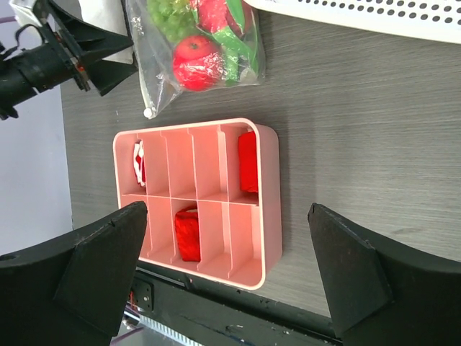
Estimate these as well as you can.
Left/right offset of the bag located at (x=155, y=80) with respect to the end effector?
0.127 m left to line up with the bag located at (x=155, y=80).
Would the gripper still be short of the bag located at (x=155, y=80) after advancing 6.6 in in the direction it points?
Yes.
